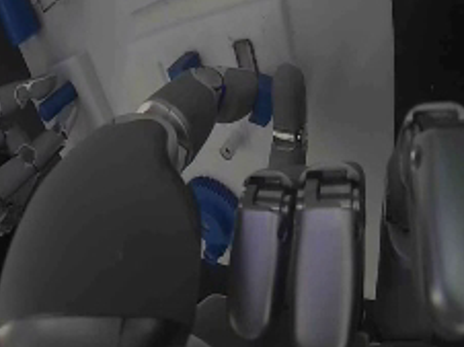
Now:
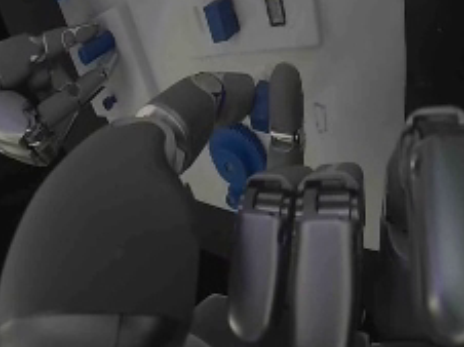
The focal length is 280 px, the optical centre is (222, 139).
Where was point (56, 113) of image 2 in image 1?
[10, 184]
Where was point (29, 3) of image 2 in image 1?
out of view
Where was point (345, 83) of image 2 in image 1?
[327, 142]
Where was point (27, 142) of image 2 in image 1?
out of view
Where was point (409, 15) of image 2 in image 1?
[398, 70]
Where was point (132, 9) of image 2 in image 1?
[92, 59]
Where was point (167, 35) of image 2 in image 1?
[131, 89]
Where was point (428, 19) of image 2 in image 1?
[419, 74]
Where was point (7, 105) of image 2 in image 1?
out of view
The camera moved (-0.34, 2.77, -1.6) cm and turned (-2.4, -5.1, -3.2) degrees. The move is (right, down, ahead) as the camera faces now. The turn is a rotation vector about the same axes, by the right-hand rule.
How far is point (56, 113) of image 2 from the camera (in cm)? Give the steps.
Match in image 1: (10, 184)
Lens distortion: too large to triangulate
Depth ≈ 21.2 cm
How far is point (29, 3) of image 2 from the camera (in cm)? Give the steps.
Match in image 1: out of view, so can't triangulate
Depth ≈ 38.9 cm
